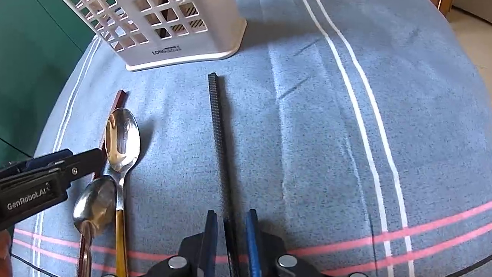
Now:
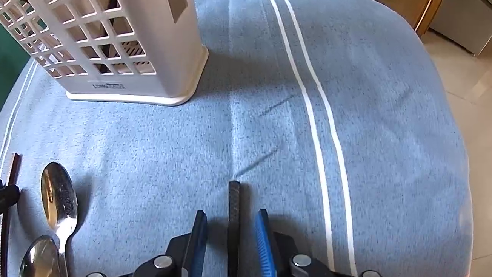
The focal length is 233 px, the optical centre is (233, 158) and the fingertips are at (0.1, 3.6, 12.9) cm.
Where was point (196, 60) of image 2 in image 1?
[237, 25]
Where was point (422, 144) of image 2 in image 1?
[436, 69]
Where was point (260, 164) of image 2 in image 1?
[298, 88]
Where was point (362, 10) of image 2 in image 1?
out of view
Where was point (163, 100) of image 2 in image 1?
[214, 55]
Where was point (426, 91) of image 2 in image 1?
[433, 30]
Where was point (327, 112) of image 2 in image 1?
[348, 48]
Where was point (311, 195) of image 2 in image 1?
[344, 108]
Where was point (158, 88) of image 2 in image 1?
[209, 45]
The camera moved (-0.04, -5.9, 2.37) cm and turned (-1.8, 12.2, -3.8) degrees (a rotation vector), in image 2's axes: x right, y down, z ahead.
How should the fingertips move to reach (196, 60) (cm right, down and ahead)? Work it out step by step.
Match in image 1: (237, 25)
Lens distortion: too large to triangulate
Depth ≈ 16.6 cm
Right of the camera ≈ -2.8 cm
Down from the camera ≈ -7.5 cm
From the fingertips = (right, down, depth) − fingertips = (-2.8, -7.5, 16.6) − (0.1, 3.6, 12.9) = (-2.9, -11.1, 3.7) cm
Between the fingers? no
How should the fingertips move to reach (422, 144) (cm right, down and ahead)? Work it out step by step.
Match in image 1: (436, 69)
Lens distortion: too large to triangulate
Depth ≈ 13.9 cm
Right of the camera ≈ 15.0 cm
Down from the camera ≈ -1.1 cm
From the fingertips = (right, down, depth) − fingertips = (15.0, -1.1, 13.9) − (0.1, 3.6, 12.9) = (14.9, -4.7, 1.0) cm
Between the fingers? no
